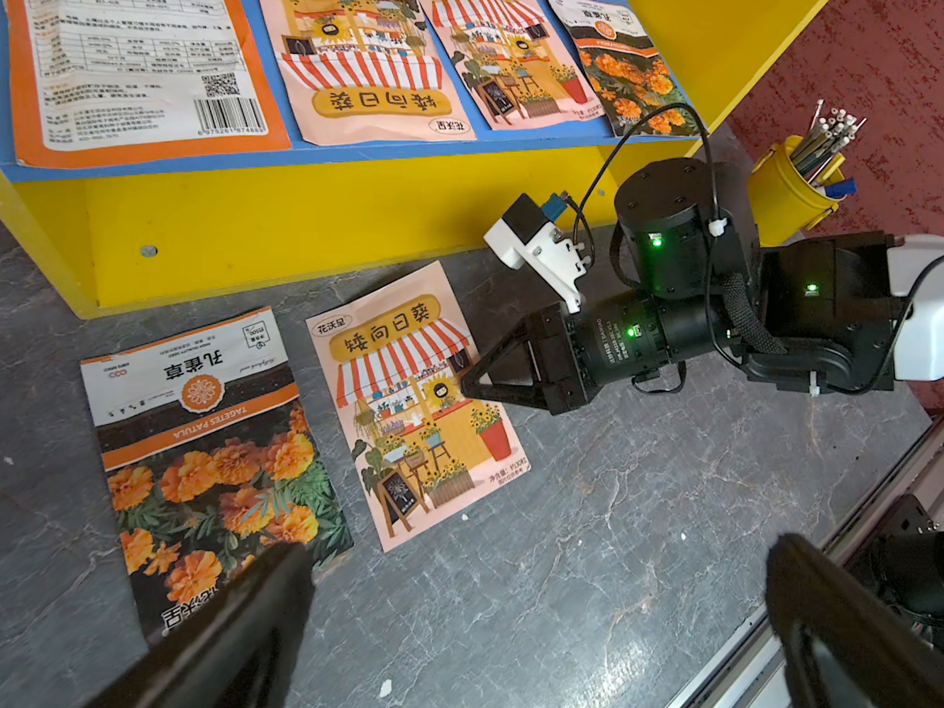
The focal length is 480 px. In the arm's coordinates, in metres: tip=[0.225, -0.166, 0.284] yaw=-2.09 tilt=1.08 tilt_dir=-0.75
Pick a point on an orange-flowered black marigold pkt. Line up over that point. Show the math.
Orange-flowered black marigold pkt: pixel (207, 443)
Where the gripper would land: (373, 602)
Offset right in the image: about -0.119 m
Offset up in the image: about 0.083 m
Image right, in the arm's axes = (cos(yaw), sin(yaw)) = (cos(-2.09), sin(-2.09)) = (-0.496, -0.868)
Image up, in the arm's axes = (-sin(yaw), cos(yaw)) = (0.868, -0.496)
Move = offset right * image right + offset up * image up = -0.119 * (-0.496, -0.868) + 0.083 * (0.868, -0.496) = (0.131, 0.062) m
Goal = tip + move = (0.225, -0.166) + (0.131, 0.062) = (0.356, -0.104) m
Length of the move = sqrt(0.131^2 + 0.062^2) = 0.145 m
Lined up to begin with (within 0.02 m)? 0.145 >= 0.02, so no
